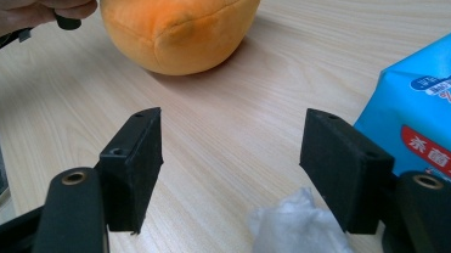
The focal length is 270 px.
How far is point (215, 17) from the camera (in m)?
0.20
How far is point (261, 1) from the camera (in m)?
0.31
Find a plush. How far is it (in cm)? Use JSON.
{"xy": [179, 20], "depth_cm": 18.7}
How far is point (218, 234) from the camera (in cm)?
15.6
